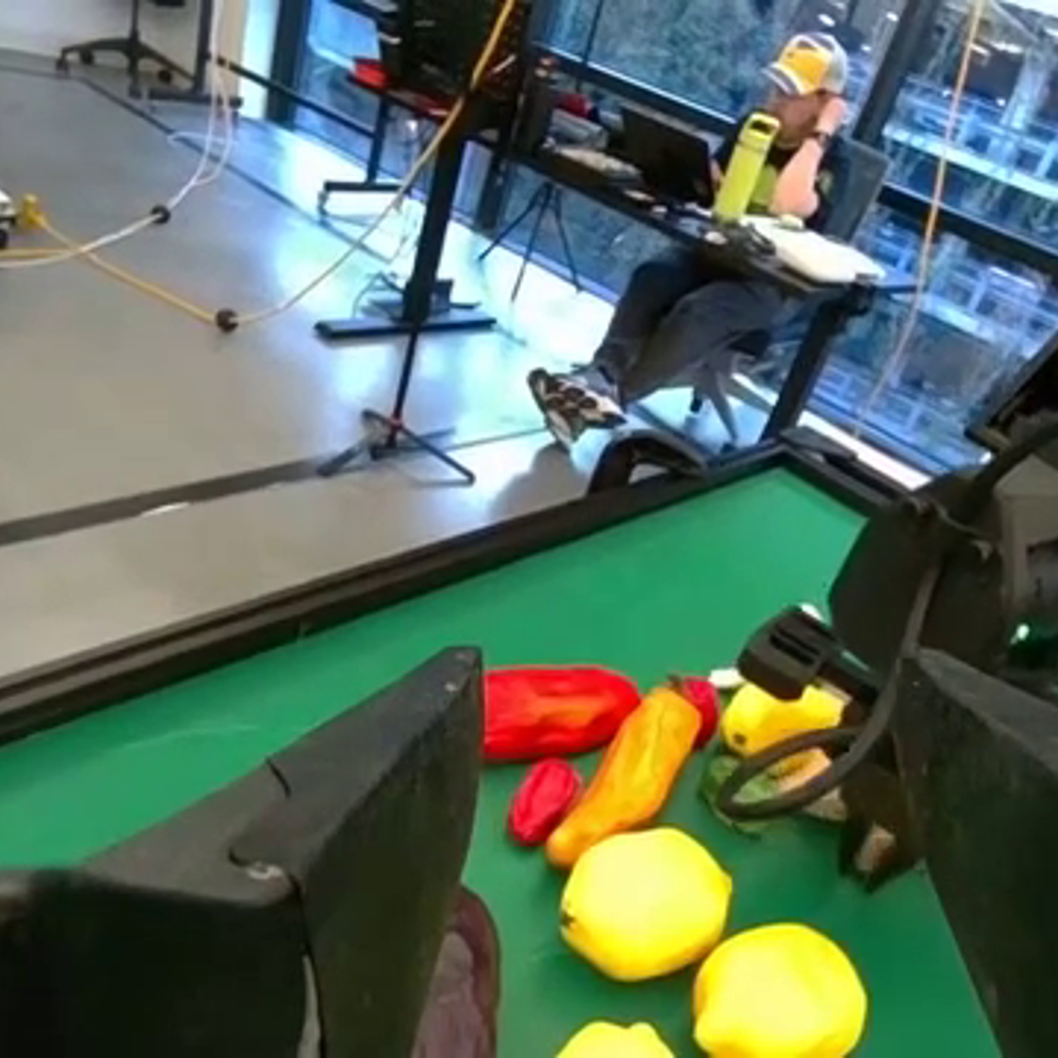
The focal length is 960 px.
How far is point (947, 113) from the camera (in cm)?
309.5
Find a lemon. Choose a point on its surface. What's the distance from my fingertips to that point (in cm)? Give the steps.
Where the fingertips would meet: pixel (687, 704), depth: about 11.0 cm
Lemon: pixel (645, 886), depth: about 34.0 cm
Ahead = object depth - fingertip depth = 34.0 - 11.0 = 23.0 cm
Right of the fingertips: about 0.6 cm
Down from the fingertips: about 10.6 cm
Straight-line distance = sqrt(ahead^2 + right^2 + down^2) = sqrt(23.0^2 + 0.6^2 + 10.6^2) = 25.3 cm
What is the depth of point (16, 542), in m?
1.65
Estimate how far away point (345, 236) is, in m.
3.49
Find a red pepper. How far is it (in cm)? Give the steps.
Position in the image: (548, 789)
Edge pixels: (512, 836), (568, 765)
Apparent size = sqrt((568 - 512)^2 + (836 - 765)^2) = 90 px
Actual size: about 3.9 cm
Distance = focal length * actual size / apparent size = 960 * 3.9 / 90 = 41.6 cm
